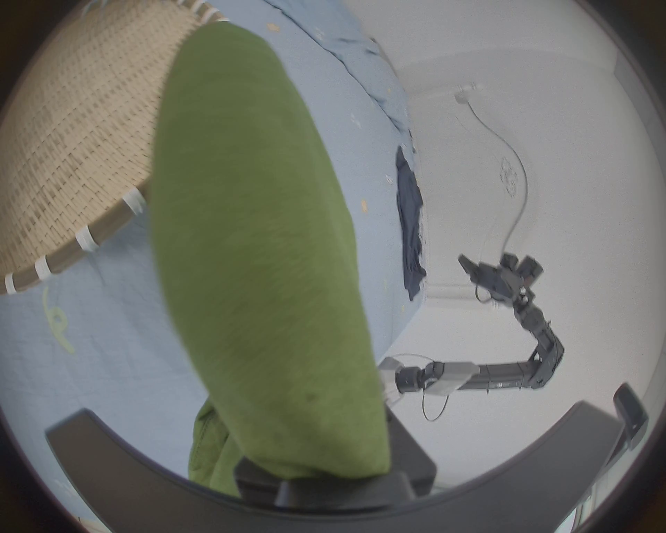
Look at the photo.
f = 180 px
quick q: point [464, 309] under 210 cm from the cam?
Yes
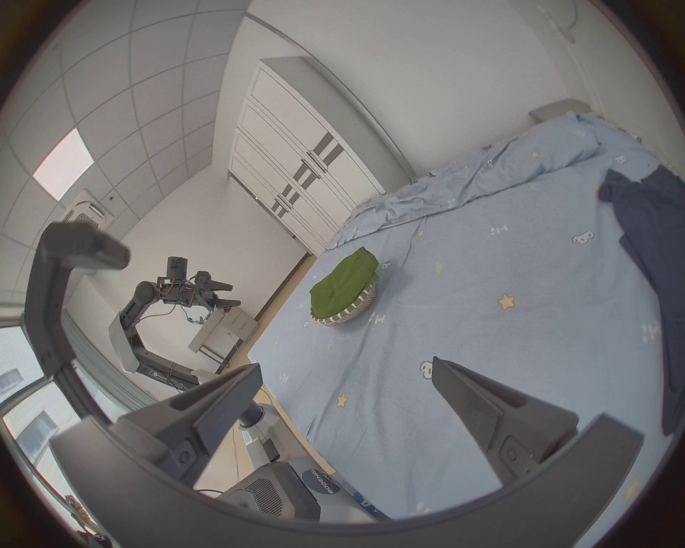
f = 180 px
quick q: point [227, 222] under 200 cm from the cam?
No
